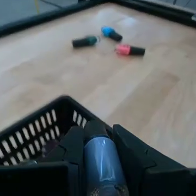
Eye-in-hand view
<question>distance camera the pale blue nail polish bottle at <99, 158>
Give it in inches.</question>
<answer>3.0</answer>
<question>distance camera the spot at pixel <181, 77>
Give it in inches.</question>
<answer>13.3</answer>
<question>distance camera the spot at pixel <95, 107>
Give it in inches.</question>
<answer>10.0</answer>
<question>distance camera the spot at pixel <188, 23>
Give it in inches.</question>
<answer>20.9</answer>
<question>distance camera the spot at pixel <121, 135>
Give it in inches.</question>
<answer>3.4</answer>
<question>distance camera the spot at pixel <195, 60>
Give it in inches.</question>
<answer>15.5</answer>
